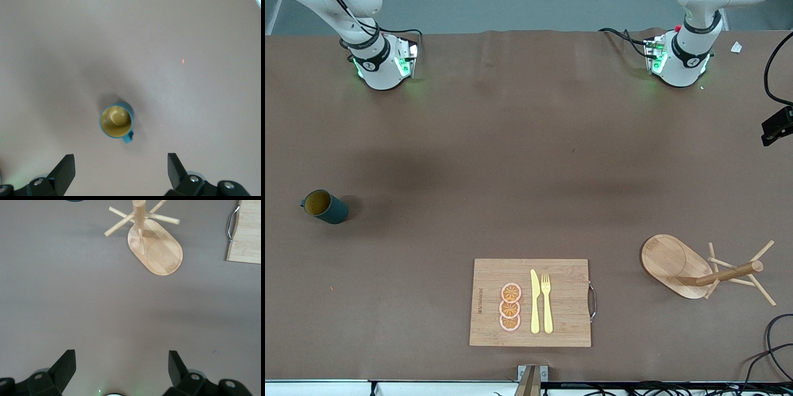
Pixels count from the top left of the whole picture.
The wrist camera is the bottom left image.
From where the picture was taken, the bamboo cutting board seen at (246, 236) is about 53.2 cm away.
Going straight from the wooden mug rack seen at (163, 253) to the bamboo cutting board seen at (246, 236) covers 28.3 cm.
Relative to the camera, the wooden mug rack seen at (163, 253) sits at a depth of 56.1 cm.
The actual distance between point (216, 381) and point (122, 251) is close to 66.2 cm.
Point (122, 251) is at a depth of 57.6 cm.
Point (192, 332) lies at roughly 62.7 cm from the camera.
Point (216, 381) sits 66.7 cm from the camera.
